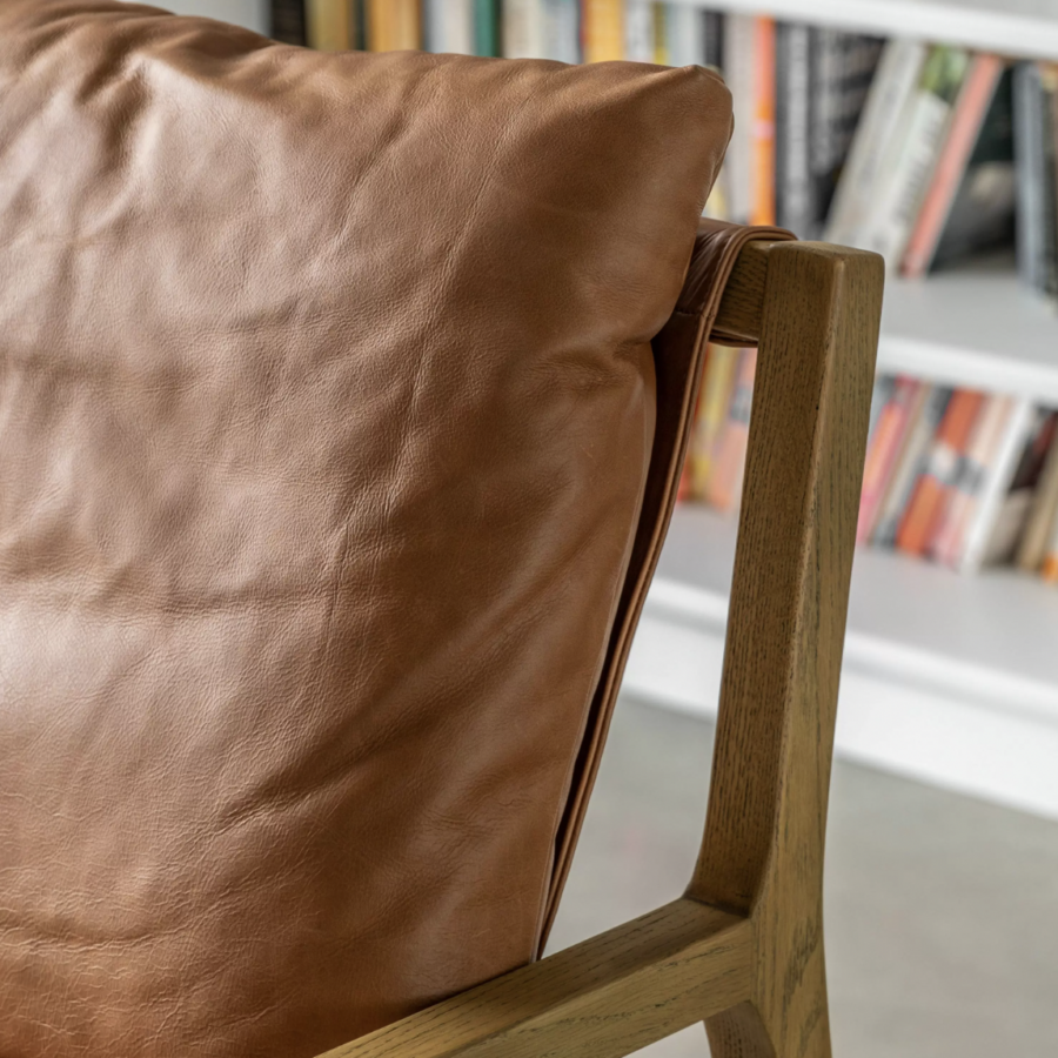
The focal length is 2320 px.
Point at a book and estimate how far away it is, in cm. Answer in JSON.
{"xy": [1030, 173], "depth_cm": 221.0}
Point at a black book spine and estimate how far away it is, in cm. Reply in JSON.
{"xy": [794, 128], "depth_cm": 229.4}
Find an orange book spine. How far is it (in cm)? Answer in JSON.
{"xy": [951, 163], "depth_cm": 223.1}
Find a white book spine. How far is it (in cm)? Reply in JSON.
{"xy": [743, 113], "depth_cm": 231.8}
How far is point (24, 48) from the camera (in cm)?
146.2
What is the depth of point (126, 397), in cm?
138.6
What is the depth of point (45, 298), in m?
1.413
